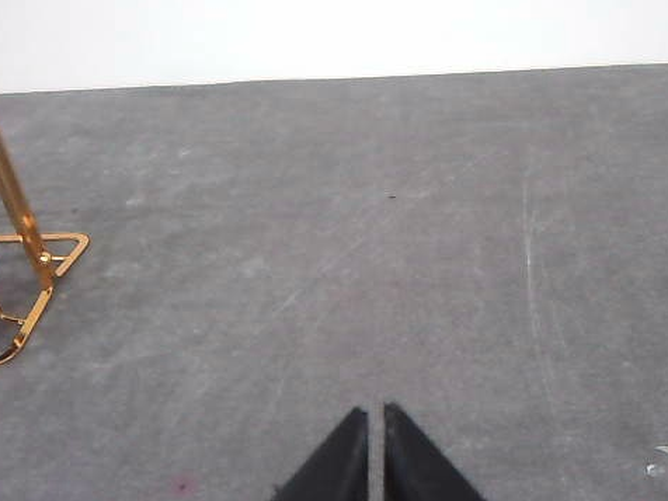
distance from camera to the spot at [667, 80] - 63 cm
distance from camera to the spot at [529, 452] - 25 cm
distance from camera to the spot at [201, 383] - 30 cm
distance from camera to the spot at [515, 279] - 35 cm
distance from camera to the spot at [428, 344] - 31 cm
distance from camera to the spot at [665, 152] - 49 cm
